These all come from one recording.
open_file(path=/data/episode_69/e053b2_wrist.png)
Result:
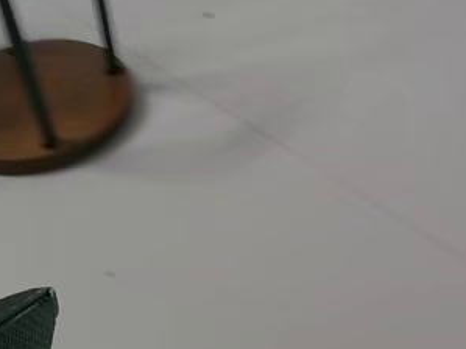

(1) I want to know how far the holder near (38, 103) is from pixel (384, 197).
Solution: around 16.4 cm
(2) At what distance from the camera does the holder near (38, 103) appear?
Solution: around 28.7 cm
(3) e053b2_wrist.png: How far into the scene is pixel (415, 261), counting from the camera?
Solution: around 25.3 cm
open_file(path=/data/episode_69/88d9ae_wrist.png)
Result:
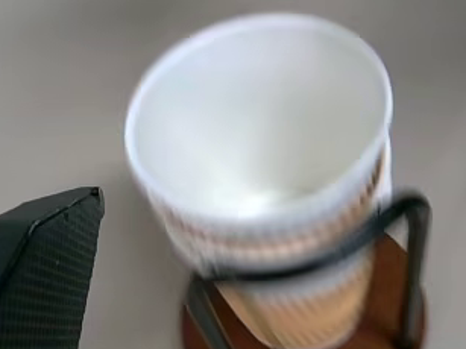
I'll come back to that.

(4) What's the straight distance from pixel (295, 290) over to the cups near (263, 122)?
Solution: around 5.9 cm
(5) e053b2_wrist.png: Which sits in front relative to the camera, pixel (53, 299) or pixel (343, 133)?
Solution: pixel (53, 299)
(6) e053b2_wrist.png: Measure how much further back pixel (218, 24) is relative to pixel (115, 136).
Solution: around 7.2 cm
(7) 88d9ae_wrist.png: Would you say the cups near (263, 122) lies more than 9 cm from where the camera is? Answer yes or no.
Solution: yes
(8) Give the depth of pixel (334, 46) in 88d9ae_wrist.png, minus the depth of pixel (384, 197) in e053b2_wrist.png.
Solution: -9.6 cm
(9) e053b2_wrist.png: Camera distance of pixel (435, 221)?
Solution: around 26.8 cm
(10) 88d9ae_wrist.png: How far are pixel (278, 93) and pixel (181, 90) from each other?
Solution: around 3.3 cm
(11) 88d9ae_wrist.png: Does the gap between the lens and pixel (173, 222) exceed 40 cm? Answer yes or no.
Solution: no
